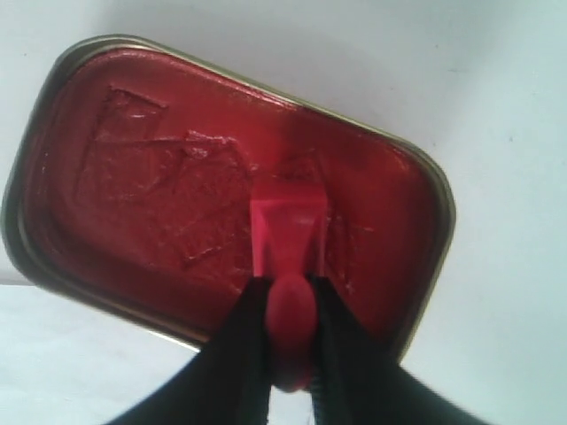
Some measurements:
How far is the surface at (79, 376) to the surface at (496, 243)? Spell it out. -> Seven inches.
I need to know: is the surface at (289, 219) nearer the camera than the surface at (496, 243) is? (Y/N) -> Y.
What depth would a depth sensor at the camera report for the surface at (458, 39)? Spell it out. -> Seven inches.
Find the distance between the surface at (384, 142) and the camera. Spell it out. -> Six inches.
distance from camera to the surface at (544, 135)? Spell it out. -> Seven inches.
